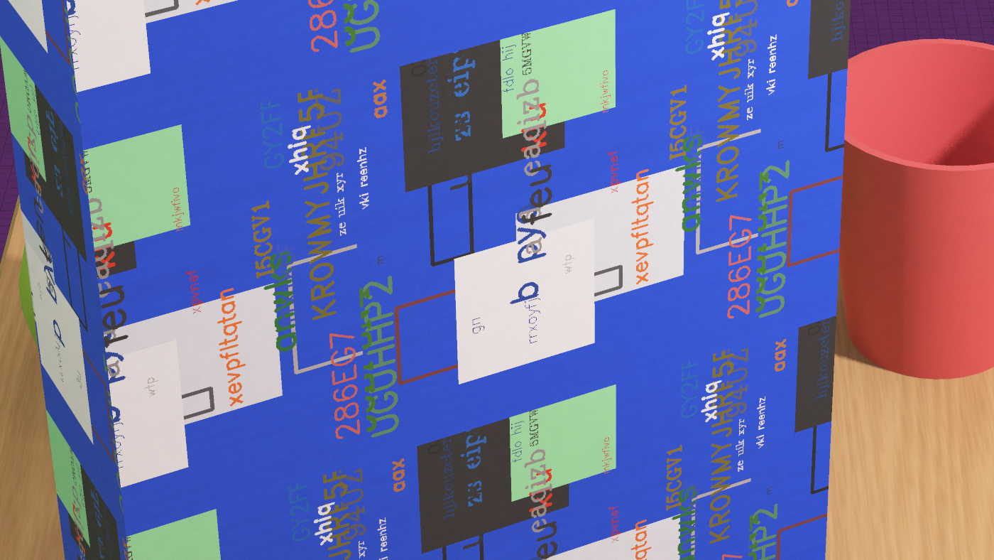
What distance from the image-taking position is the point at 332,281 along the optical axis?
0.734 meters

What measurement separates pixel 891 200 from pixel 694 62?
11.15 inches

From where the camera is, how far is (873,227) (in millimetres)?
1032

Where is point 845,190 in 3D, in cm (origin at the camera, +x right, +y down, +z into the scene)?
(11.1, -2.9, 103.5)

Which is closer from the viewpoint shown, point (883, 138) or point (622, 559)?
point (622, 559)

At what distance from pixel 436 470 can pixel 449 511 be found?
0.014 metres

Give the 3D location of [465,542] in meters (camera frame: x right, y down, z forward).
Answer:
(-0.008, 0.064, 0.794)

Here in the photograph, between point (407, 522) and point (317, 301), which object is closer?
point (317, 301)

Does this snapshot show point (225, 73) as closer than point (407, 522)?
Yes

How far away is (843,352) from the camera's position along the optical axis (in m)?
1.078

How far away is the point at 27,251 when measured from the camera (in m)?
0.759

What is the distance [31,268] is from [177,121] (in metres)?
0.085

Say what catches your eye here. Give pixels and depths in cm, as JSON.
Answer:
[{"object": "cup", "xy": [920, 210], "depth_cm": 101.7}]

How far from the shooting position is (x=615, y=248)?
2.516 ft

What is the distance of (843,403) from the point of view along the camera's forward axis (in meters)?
1.054

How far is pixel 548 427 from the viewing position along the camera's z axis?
787 mm

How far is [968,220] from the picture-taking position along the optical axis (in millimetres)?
1017

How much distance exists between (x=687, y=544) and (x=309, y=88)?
19.0cm
